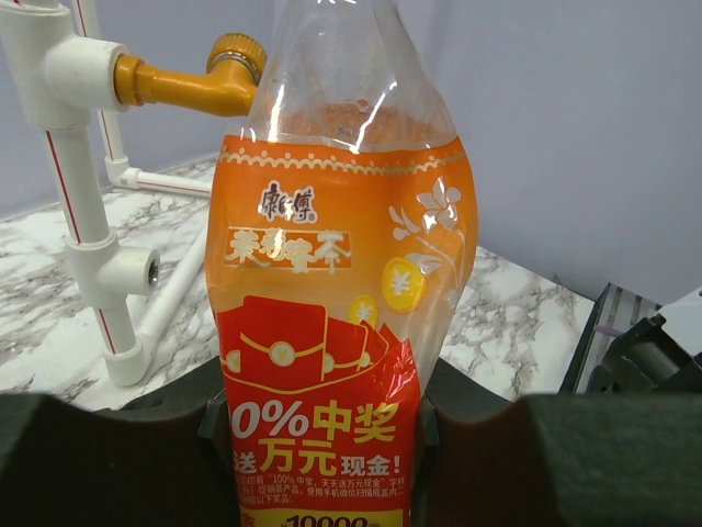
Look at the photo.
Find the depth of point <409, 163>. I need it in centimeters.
8.5 centimeters
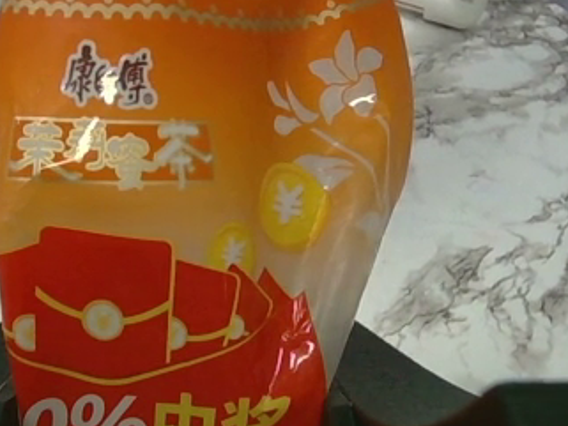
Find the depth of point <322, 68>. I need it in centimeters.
8.5 centimeters
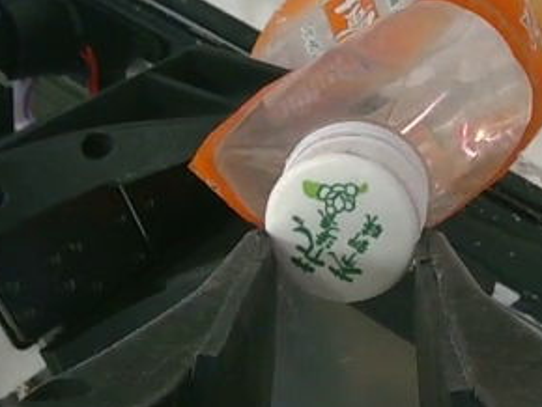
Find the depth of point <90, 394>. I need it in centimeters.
7.5 centimeters
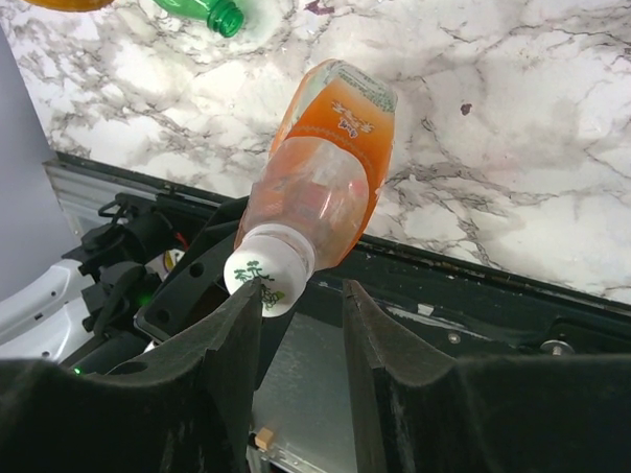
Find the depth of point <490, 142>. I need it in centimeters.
32.1 centimeters
